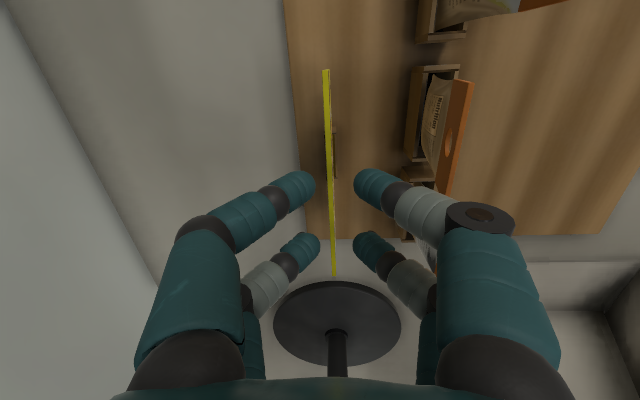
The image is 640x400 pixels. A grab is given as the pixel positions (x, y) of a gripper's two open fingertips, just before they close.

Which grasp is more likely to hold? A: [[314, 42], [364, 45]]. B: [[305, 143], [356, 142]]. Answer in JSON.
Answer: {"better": "B", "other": "off_balance"}

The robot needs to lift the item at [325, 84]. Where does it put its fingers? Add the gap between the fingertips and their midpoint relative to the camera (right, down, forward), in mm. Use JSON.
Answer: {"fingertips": [[313, 175], [350, 174]], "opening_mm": 26, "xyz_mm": [8, -17, 167]}

